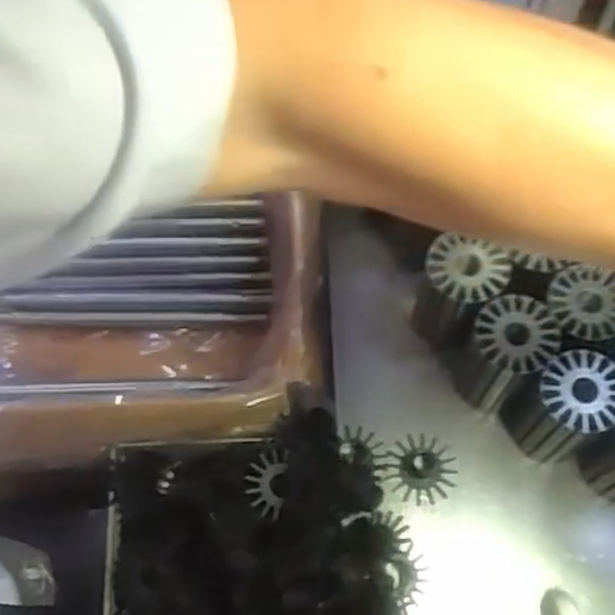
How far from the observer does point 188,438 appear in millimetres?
559

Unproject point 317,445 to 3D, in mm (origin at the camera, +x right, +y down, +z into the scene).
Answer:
(7, 96, 530)

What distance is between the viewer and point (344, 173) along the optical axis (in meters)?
0.24

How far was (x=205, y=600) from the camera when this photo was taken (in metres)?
0.50

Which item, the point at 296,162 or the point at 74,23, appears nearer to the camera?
the point at 74,23

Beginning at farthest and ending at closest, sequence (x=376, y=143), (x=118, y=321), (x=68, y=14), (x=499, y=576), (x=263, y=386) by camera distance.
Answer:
1. (x=118, y=321)
2. (x=263, y=386)
3. (x=499, y=576)
4. (x=376, y=143)
5. (x=68, y=14)

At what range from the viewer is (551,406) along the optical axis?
18.30 inches

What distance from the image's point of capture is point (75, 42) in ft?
0.64

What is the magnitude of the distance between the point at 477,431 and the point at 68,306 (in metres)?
0.37

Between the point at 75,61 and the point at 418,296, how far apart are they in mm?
415

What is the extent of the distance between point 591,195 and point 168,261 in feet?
1.62

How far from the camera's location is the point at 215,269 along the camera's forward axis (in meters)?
0.68

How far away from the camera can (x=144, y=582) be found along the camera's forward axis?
51.0 cm

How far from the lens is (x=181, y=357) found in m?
0.67

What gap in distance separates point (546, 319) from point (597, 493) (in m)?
0.13

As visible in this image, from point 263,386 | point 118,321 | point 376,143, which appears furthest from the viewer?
point 118,321

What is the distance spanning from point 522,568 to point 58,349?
0.43m

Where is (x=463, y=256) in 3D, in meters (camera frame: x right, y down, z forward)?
(0.101, -0.032, 0.509)

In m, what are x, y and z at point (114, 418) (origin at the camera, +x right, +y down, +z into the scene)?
(-0.135, 0.078, 0.543)

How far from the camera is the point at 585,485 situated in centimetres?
51.9

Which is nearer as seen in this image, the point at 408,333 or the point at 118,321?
the point at 408,333

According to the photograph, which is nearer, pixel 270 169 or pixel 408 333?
pixel 270 169

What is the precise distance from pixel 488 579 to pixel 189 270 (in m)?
0.36
